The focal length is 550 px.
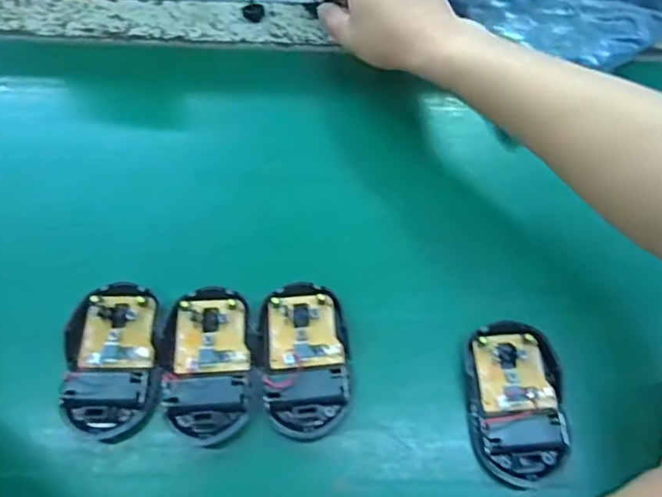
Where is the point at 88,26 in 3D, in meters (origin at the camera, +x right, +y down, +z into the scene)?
(-0.205, -0.188, 0.475)

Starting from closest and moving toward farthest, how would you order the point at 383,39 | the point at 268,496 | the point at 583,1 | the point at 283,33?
the point at 268,496 < the point at 383,39 < the point at 583,1 < the point at 283,33

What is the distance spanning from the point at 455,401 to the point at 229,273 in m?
0.175

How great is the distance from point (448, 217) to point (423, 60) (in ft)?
0.359

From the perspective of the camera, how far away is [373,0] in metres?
0.368

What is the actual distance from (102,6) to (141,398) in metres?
0.342

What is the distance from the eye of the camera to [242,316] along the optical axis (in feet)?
1.196

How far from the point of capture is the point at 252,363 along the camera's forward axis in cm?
35.3

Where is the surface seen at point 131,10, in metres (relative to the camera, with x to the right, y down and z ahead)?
(-0.171, -0.204, 0.480)

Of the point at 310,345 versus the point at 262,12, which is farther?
the point at 262,12

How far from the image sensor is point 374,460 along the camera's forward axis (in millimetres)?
344

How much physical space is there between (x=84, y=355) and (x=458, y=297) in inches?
9.81

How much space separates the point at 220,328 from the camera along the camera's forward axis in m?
0.362

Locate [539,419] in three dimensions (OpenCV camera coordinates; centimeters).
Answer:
(12.7, 10.4, 32.8)

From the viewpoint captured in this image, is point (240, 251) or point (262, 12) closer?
point (240, 251)

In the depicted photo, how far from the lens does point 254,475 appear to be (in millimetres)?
339

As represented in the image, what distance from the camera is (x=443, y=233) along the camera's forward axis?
0.389 m

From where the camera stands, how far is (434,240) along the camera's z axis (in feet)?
1.270

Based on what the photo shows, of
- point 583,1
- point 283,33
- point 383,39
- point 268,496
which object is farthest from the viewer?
point 283,33

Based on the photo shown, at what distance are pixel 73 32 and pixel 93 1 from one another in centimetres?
3.6

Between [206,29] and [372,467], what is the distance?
1.212 ft

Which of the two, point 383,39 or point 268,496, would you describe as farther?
point 383,39

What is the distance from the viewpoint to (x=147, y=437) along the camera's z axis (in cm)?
34.4
